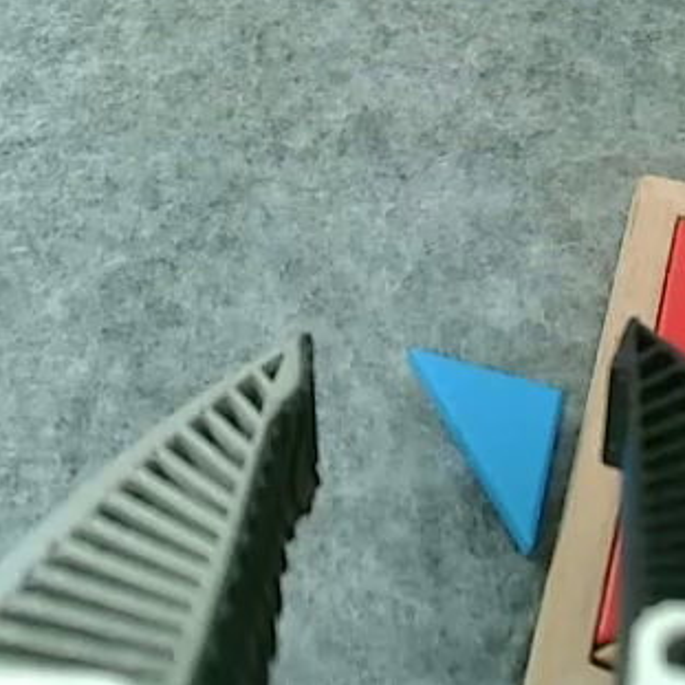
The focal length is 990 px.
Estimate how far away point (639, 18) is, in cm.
27.3
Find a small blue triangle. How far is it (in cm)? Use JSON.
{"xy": [501, 417], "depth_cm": 20.7}
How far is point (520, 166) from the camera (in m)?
0.248
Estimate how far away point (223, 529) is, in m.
0.092
